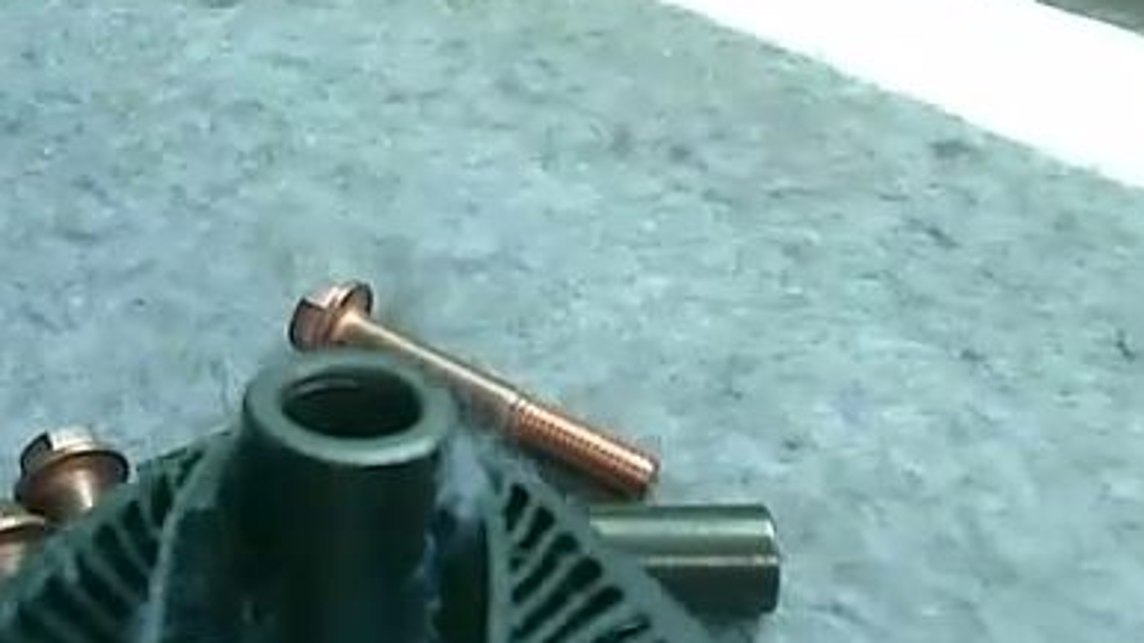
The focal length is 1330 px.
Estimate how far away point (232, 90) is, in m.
0.334
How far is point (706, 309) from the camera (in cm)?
27.6
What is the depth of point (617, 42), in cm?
34.6
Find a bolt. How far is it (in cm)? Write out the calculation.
Pixel: (333, 318)
Edges: (301, 302), (657, 465)
Apparent size = sqrt((657 - 301)^2 + (465 - 302)^2) = 392 px
Physical size ≈ 7.4 cm
Depth = focal length * physical size / apparent size = 1330 * 7.4 / 392 = 25.1 cm
